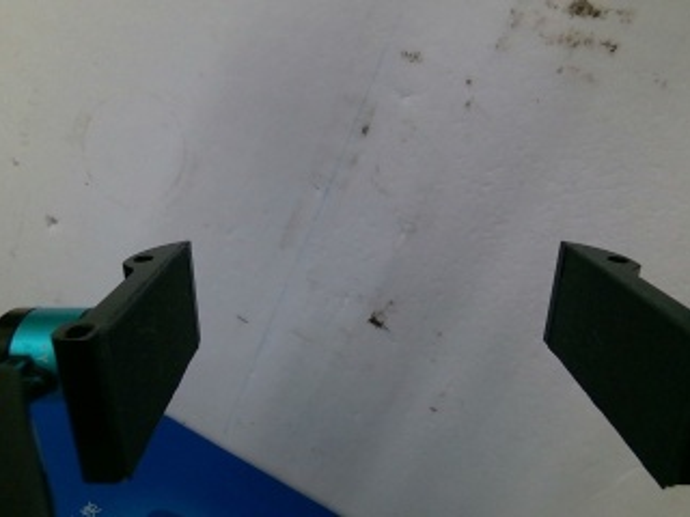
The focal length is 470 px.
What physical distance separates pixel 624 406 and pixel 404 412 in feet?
0.387

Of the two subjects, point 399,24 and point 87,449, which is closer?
point 87,449

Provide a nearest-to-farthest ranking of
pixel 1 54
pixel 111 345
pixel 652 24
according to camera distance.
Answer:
pixel 111 345
pixel 652 24
pixel 1 54

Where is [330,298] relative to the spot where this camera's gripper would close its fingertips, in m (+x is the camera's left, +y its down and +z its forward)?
(0.012, 0.009, 0.077)

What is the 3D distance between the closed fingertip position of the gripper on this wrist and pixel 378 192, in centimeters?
7.7

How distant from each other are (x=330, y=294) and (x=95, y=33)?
0.480 feet

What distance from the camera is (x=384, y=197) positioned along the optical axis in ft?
0.598

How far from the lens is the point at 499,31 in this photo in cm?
16.9

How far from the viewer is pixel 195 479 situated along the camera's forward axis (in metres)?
0.206

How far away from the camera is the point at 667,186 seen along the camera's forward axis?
0.167 metres

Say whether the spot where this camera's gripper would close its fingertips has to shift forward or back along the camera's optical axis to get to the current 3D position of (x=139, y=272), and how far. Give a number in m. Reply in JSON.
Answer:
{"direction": "back", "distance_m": 0.026}

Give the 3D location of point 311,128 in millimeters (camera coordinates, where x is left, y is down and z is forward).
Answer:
(13, -51, 183)

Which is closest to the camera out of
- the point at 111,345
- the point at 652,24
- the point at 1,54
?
the point at 111,345

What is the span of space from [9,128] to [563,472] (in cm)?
27.6

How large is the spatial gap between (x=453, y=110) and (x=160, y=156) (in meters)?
0.120

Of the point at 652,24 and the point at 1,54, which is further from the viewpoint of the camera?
the point at 1,54

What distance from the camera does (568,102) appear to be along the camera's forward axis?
168mm

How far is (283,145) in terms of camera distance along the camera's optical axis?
0.186 m

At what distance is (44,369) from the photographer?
7.3 cm

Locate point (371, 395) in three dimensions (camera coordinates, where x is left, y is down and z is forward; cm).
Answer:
(-1.1, 5.6, 19.3)

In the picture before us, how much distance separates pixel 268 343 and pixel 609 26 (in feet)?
0.568

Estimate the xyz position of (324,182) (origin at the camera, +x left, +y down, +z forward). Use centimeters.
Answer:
(0.8, -3.0, 18.5)

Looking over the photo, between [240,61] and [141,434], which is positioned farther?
[240,61]

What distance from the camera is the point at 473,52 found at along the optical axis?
0.560ft

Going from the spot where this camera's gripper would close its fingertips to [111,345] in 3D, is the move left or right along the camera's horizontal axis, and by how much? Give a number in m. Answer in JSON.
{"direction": "left", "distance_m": 0.041}

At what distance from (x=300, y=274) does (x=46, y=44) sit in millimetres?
147

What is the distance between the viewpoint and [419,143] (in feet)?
0.583
